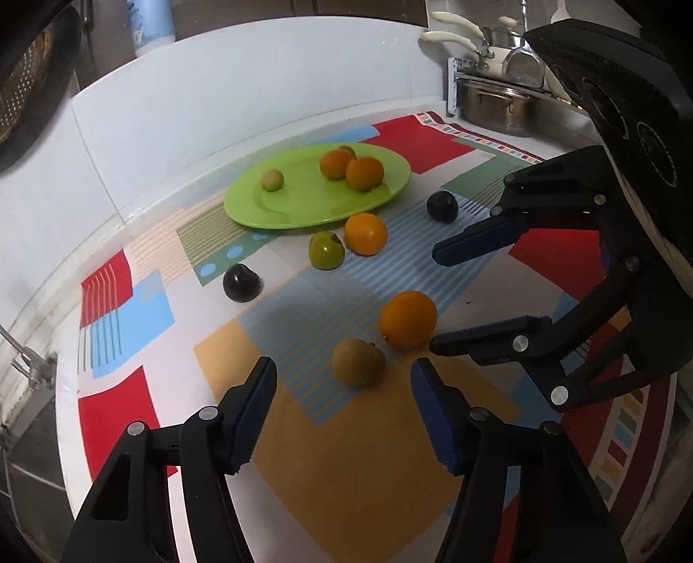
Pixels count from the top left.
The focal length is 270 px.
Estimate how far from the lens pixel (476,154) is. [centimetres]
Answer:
35
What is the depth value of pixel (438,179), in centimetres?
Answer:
29
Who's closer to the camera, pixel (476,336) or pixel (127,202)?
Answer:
pixel (476,336)
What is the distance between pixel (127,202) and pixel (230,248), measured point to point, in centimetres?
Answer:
19
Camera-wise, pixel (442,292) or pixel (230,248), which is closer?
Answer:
pixel (442,292)
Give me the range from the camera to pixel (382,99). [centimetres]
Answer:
42
